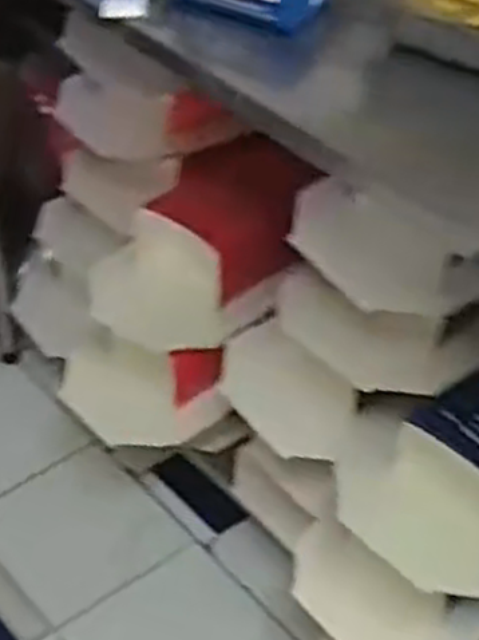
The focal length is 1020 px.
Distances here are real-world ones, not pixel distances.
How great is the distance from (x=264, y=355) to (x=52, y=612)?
55.7cm

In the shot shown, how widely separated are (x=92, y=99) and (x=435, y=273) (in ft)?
2.41

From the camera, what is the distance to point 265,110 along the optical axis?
1.41m

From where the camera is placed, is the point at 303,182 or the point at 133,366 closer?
the point at 303,182

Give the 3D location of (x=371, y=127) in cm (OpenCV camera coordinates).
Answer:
(16.8, -24.3, 138.8)

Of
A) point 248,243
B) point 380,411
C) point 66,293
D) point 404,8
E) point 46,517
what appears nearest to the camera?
point 404,8

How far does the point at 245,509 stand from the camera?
178.1 centimetres

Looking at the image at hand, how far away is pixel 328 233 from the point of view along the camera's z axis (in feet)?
4.77

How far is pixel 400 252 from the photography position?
1423 millimetres

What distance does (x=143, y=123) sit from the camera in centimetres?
179.1

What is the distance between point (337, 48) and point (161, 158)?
0.55 metres

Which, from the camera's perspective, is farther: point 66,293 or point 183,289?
point 66,293

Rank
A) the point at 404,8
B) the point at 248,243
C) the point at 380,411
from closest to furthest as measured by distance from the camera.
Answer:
the point at 404,8 → the point at 380,411 → the point at 248,243

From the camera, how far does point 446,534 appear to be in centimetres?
137.4

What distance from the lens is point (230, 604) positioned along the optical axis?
1.68 meters

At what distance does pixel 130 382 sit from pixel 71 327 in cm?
37.3

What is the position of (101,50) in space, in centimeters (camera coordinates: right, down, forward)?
(-22.7, -43.1, 173.6)

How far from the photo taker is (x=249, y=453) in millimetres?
1757

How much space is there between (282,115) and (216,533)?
0.78m

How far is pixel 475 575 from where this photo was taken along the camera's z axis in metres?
1.33

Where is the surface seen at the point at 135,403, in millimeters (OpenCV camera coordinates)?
(-182, 147, 1791)

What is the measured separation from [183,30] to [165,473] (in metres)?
0.84

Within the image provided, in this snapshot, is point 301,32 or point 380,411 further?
point 380,411
